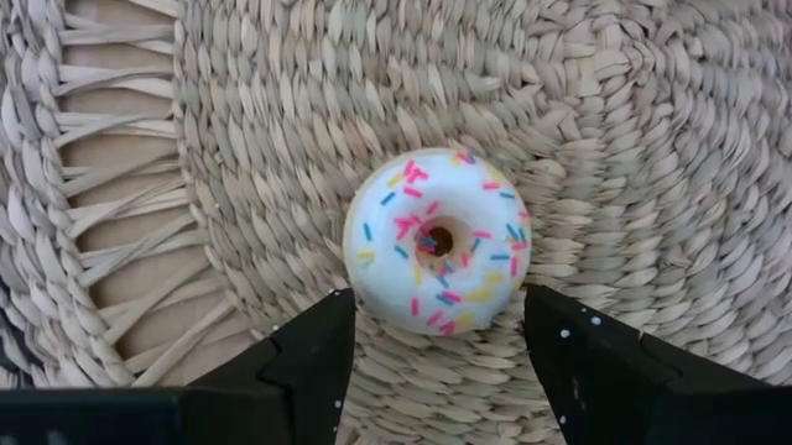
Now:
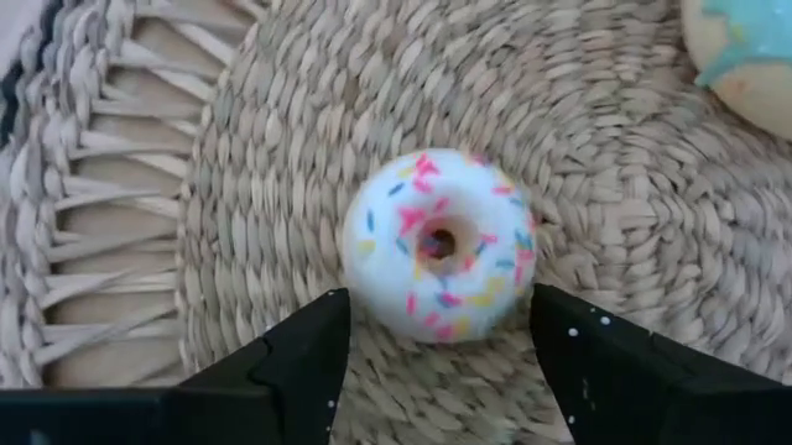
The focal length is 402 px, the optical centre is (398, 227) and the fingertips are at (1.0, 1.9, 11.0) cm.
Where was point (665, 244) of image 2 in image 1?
[639, 88]
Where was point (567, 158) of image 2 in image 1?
[539, 19]
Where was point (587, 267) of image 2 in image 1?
[568, 120]
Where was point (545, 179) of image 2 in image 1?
[520, 43]
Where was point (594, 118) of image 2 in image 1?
out of view
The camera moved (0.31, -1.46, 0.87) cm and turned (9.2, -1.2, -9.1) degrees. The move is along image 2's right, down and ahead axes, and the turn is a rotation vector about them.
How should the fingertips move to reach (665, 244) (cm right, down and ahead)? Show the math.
In image 1: (639, 88)
Lens distortion: small
Without the rotation = (639, 88) rotated by (-9.2, 1.2, 9.1) degrees = (656, 194)
Disparity in y = 194 − 244 = -50 px
Pixels from centre = 194 − 227 = -33 px
Depth = (focal length × move down − pixels from centre × move ahead) ÷ disparity = (402 × (-1.46) − (-33) × 0.87) ÷ (-50) = (-586.92 − (-28.71)) ÷ (-50) = -558.21 ÷ (-50) = 11.2 cm
Right of the camera = (x − centre x) × depth ÷ focal length = (665 − 398) × 11.2 ÷ 402 = 7.4 cm
Down from the camera = (y − centre y) × depth ÷ focal length = (244 − 227) × 11.2 ÷ 402 = 0.5 cm
From the fingertips = (right, down, depth) − fingertips = (7.4, 0.5, 11.2) − (1.0, 1.9, 11.0) = (6.4, -1.4, 0.2) cm
Between the fingers? no
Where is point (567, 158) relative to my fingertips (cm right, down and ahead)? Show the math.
In image 1: (539, 19)
Lens distortion: small
Without the rotation = (539, 19) rotated by (-9.2, 1.2, 9.1) degrees = (564, 117)
Disparity in y = 117 − 158 = -41 px
Pixels from centre = 117 − 227 = -110 px
Depth = (focal length × move down − pixels from centre × move ahead) ÷ disparity = (402 × (-1.46) − (-110) × 0.87) ÷ (-41) = (-586.92 − (-95.7)) ÷ (-41) = -491.22 ÷ (-41) = 12.0 cm
Right of the camera = (x − centre x) × depth ÷ focal length = (567 − 398) × 12.0 ÷ 402 = 5.0 cm
Down from the camera = (y − centre y) × depth ÷ focal length = (158 − 227) × 12.0 ÷ 402 = -2.1 cm
From the fingertips = (right, down, depth) − fingertips = (5.0, -2.1, 12.0) − (1.0, 1.9, 11.0) = (4.0, -4.0, 1.0) cm
Between the fingers? no
